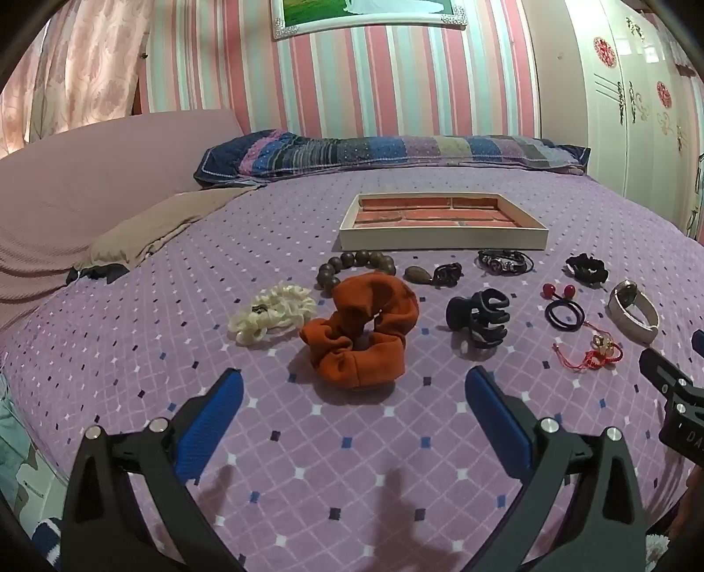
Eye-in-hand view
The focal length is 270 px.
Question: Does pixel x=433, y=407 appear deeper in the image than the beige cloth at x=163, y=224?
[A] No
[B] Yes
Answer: [A]

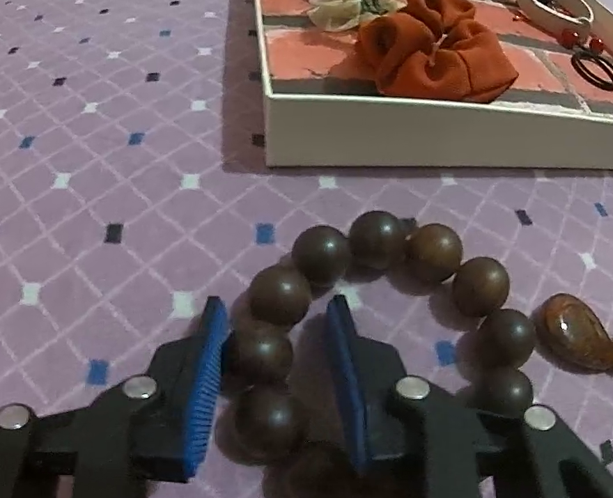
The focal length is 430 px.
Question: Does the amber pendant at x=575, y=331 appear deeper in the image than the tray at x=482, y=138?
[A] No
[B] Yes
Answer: [A]

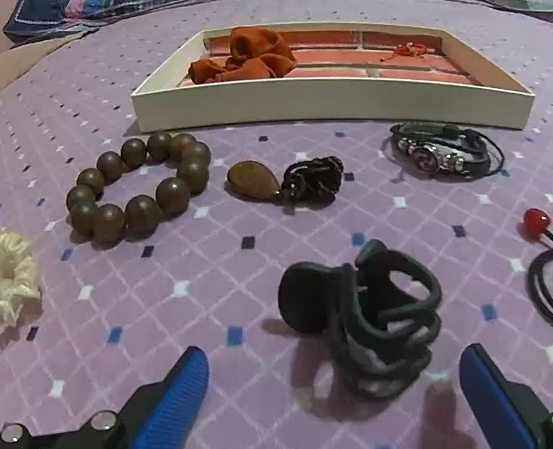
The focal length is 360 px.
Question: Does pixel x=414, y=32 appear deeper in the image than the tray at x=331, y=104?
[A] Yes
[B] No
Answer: [A]

